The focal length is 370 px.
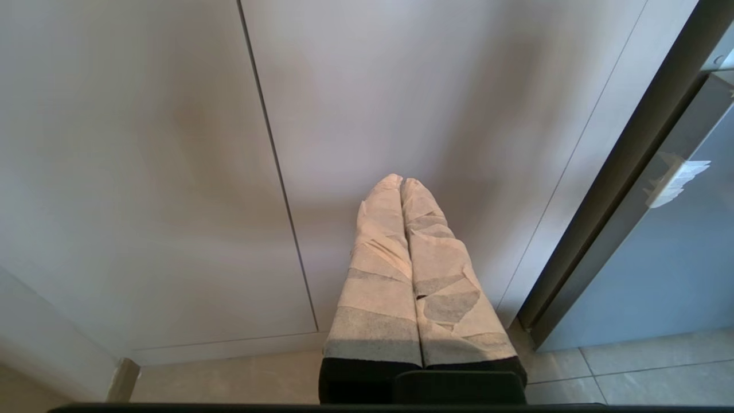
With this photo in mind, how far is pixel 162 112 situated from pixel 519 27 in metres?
0.431

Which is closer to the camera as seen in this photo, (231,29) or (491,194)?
(231,29)

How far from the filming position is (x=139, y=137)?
0.470 metres

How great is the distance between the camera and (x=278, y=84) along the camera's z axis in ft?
1.455

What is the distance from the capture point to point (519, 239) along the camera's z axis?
0.756 meters

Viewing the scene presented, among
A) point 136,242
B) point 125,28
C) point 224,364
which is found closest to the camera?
point 125,28

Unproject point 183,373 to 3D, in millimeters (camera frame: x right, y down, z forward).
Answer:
(-482, 442, 1016)

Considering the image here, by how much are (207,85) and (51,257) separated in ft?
1.412

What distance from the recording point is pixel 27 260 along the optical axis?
23.90 inches

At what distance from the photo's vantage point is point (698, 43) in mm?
478

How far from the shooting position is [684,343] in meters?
1.041

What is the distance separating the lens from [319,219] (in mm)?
635

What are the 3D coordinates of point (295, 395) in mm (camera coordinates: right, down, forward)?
(-173, 478, 966)

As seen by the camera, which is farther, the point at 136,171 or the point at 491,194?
the point at 491,194

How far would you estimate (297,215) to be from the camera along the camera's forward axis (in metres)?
0.618

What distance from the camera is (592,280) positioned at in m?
0.742

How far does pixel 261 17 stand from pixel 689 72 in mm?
553

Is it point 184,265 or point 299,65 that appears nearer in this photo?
point 299,65

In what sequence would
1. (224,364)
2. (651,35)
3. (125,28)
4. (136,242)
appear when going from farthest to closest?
(224,364) → (136,242) → (651,35) → (125,28)

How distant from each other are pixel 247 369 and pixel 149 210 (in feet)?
2.038

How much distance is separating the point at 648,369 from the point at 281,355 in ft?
3.282

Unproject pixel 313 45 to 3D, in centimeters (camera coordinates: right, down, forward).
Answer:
(-5.4, -18.2, 41.5)

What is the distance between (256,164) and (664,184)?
23.54 inches
